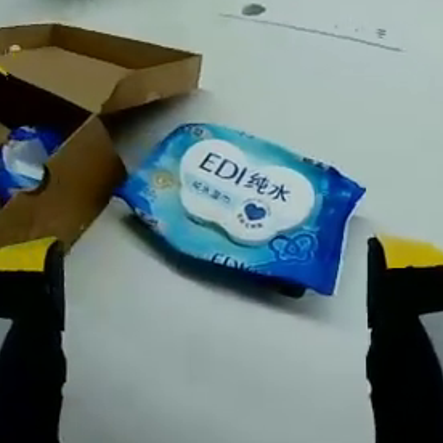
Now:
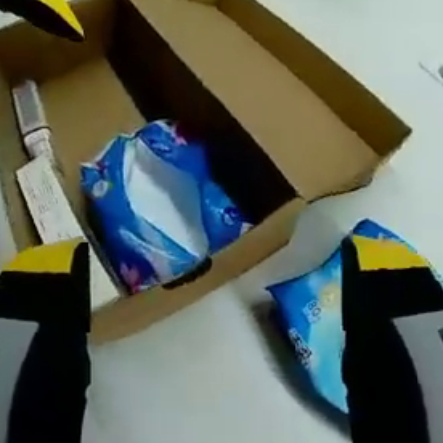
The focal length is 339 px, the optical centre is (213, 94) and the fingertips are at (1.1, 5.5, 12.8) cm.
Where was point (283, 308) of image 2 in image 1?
[128, 200]
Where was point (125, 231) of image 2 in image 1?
[11, 189]
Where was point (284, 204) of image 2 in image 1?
[85, 122]
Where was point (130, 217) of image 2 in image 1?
[12, 181]
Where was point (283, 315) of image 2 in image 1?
[132, 205]
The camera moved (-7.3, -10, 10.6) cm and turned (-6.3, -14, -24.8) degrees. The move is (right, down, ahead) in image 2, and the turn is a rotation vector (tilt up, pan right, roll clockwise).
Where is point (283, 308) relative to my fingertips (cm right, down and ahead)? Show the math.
Match in image 1: (128, 200)
Lens distortion: too large to triangulate
Depth by eye ~ 17.7 cm
Right of the camera ~ 4.3 cm
Down from the camera ~ 13.3 cm
Offset = (right, down, depth) - fingertips = (4.3, 13.3, 17.7) - (1.1, 5.5, 12.8) = (3.2, 7.8, 4.9) cm
Is that point where the fingertips would close? no
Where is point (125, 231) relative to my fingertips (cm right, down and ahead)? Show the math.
Match in image 1: (11, 189)
Lens distortion: too large to triangulate
Depth by eye ~ 19.2 cm
Right of the camera ~ -5.4 cm
Down from the camera ~ 8.5 cm
Offset = (right, down, depth) - fingertips = (-5.4, 8.5, 19.2) - (1.1, 5.5, 12.8) = (-6.5, 3.0, 6.4) cm
Is that point where the fingertips would close? no
